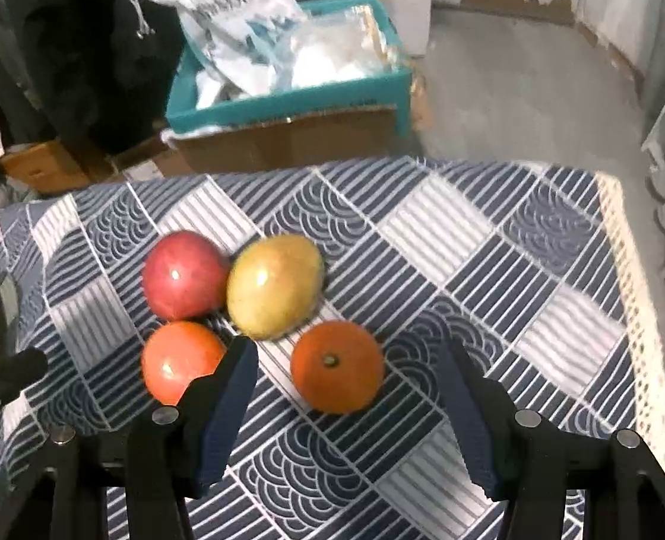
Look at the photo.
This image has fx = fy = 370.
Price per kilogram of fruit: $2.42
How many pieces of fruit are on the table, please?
There are four pieces of fruit on the table.
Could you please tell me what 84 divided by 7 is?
84 divided by 7 is 12.
Please determine whether the spot at pixel (619, 376) is closer to the camera than the spot at pixel (579, 88).
yes
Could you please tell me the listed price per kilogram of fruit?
The listed price is $2.42 per kilogram.
I want to know how far the cardboard box at pixel (296, 140) is from the camera. Roughly is fine. Tell me briefly.
The depth is 20 inches.
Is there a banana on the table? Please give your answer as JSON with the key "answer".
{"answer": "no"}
When you look at this photo, can you tell me which of the two, the spot at pixel (224, 365) or the spot at pixel (313, 117), is positioned farther away from the camera that took it? Tell me briefly.
The spot at pixel (313, 117) is farther.
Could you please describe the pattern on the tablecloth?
The tablecloth has a patchwork of diamond shapes filled with stripes and wave-like arcs in dark blue and white.
